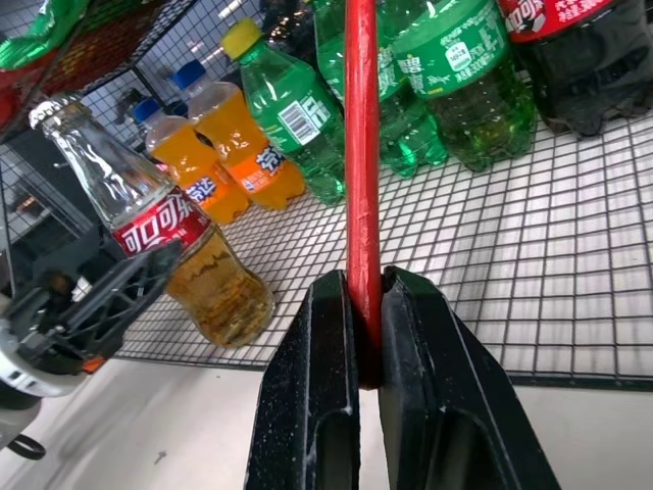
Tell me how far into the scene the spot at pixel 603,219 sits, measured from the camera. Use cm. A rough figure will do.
19cm
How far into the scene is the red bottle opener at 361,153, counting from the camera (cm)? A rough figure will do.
8cm
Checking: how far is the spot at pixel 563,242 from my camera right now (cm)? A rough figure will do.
19cm
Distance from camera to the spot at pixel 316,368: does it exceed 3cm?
Yes
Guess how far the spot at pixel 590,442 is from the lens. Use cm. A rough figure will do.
13cm
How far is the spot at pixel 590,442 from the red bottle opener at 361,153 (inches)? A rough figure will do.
5in
